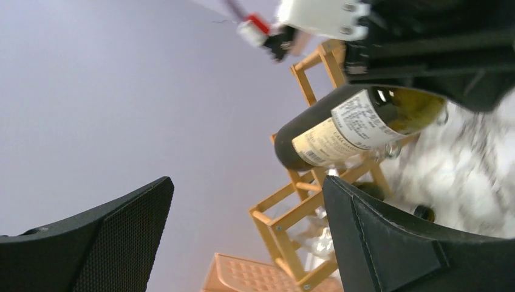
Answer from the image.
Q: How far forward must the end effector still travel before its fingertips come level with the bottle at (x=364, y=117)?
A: Approx. 0.087 m.
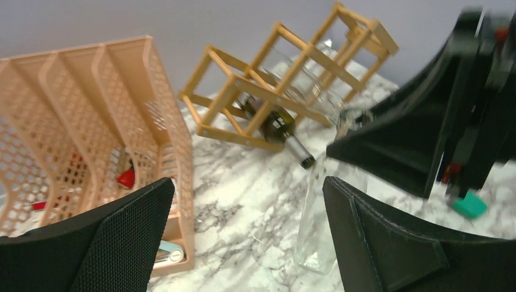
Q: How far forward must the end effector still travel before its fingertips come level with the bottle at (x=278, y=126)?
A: Approx. 0.301 m.
